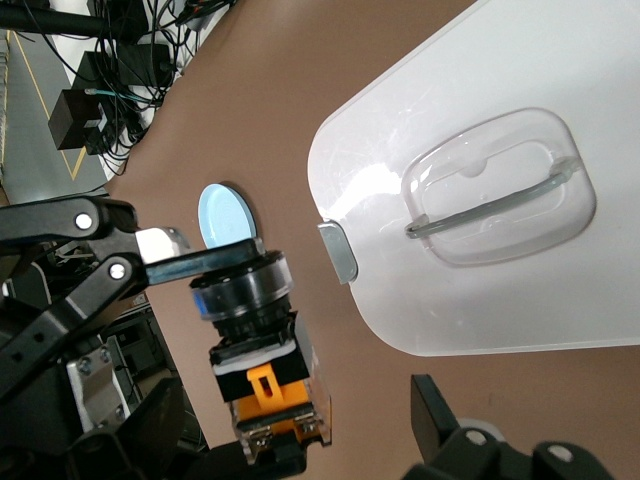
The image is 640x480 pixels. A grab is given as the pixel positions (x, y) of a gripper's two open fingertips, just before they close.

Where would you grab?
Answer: [[425, 207], [434, 245]]

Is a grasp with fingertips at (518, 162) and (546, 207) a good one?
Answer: No

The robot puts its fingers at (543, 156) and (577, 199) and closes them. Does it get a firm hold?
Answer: Yes

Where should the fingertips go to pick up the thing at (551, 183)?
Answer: [[541, 157], [576, 201]]

